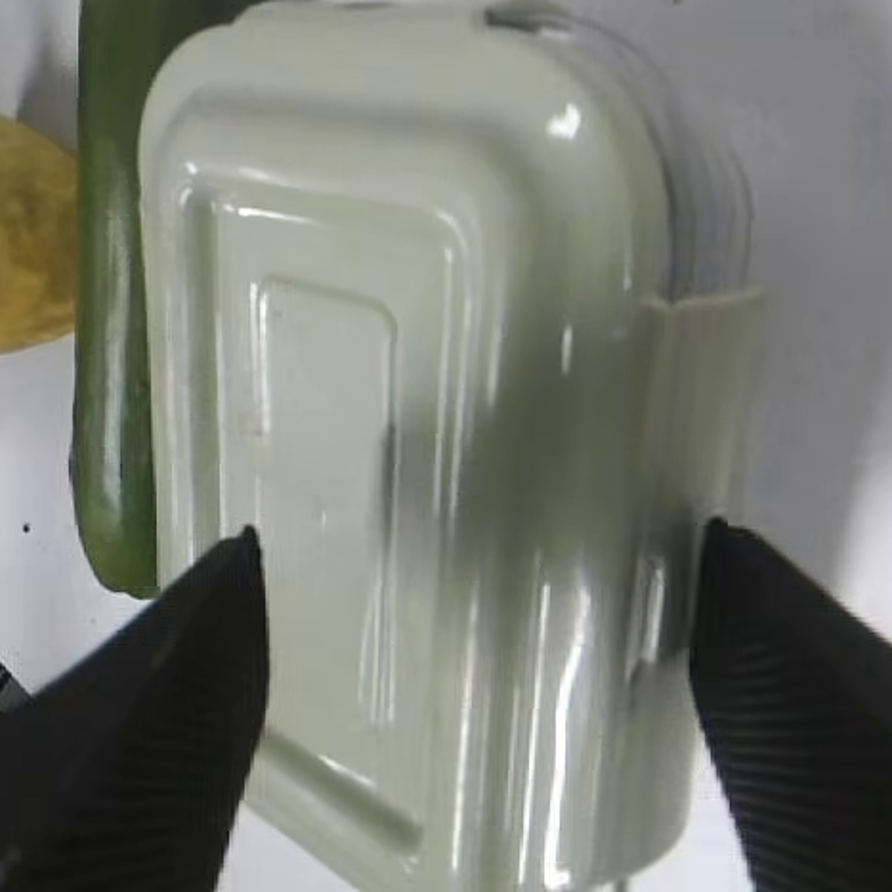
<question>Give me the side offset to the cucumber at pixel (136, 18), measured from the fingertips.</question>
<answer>6.5 cm left or so.</answer>
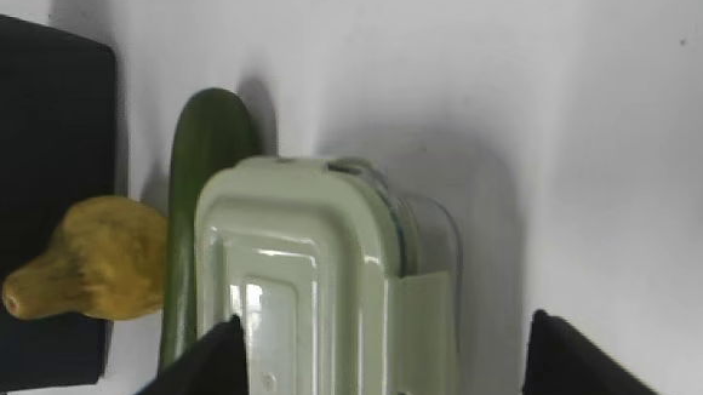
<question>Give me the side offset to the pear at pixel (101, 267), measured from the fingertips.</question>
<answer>13.9 cm left or so.</answer>
